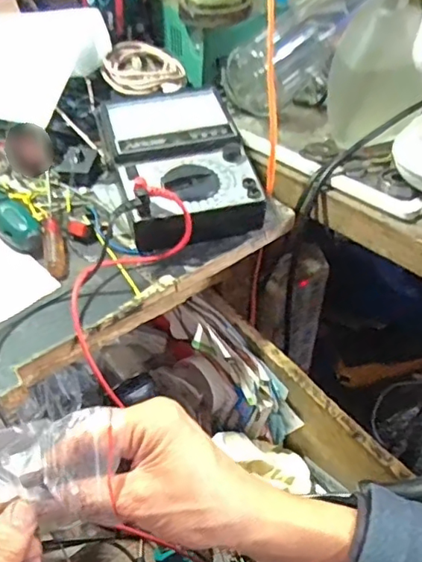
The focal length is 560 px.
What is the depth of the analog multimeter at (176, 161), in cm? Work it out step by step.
Endpoints: (160, 95), (207, 241)
True span ~ 13.3 cm
Span in the image = sqrt((207 - 160)**2 + (241 - 95)**2) = 153 px
Distance = focal length * true span / span in the image = 560 * 13.3 / 153 = 48.7 cm
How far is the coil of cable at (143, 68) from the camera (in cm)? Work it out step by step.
Endpoints: (100, 71), (185, 71)
True span ~ 9.2 cm
Span in the image = 185 - 100 = 85 px
Distance = focal length * true span / span in the image = 560 * 9.2 / 85 = 60.6 cm
